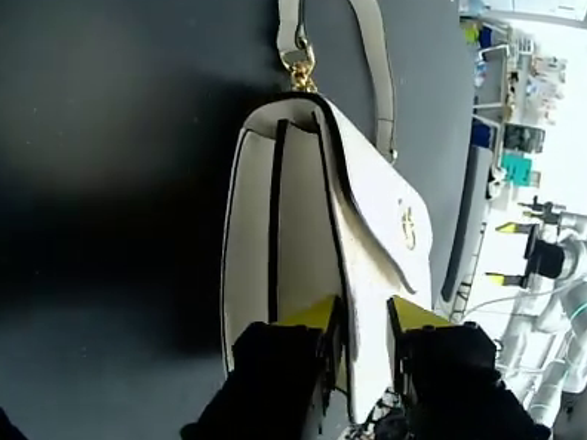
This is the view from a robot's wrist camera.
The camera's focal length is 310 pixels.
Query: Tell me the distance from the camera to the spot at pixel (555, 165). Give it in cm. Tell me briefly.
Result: About 367.6cm.
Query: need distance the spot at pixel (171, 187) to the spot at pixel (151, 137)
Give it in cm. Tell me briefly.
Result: Roughly 2.3cm in a straight line.
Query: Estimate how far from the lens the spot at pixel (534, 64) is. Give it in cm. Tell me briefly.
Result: Its depth is about 355.9cm.
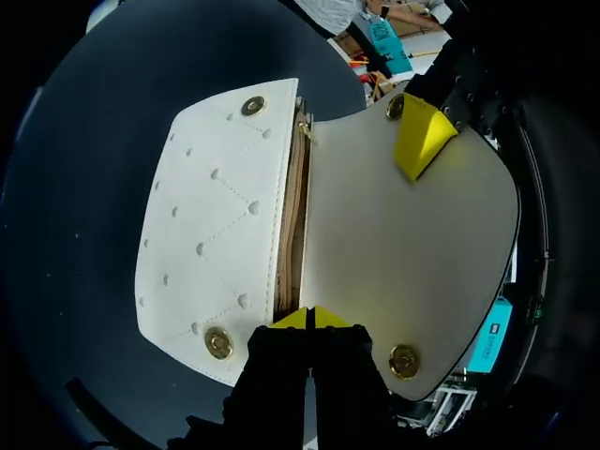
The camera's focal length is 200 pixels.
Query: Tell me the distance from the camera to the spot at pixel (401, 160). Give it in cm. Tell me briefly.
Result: About 9.2cm.
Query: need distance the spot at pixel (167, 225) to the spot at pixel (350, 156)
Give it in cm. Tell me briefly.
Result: Roughly 13.8cm in a straight line.
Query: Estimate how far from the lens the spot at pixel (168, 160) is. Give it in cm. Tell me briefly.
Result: Its depth is about 13.2cm.
